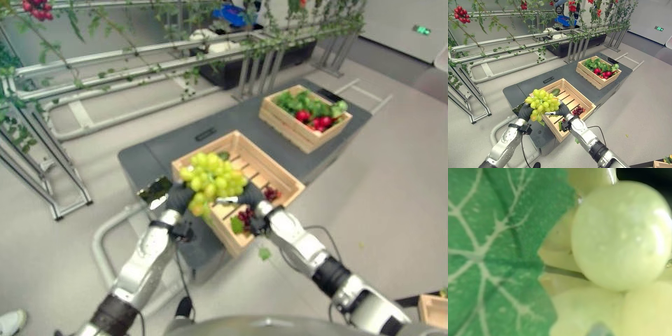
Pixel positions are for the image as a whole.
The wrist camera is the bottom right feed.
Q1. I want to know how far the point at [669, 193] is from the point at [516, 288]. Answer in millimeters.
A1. Approximately 67 mm.

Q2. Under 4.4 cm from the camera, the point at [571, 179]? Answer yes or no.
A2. No.

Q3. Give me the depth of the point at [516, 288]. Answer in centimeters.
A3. Approximately 5.0 cm.

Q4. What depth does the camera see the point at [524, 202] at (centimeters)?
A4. Approximately 6.4 cm.

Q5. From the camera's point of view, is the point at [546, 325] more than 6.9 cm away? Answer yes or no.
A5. No.

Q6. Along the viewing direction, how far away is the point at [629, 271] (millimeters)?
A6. Approximately 59 mm.

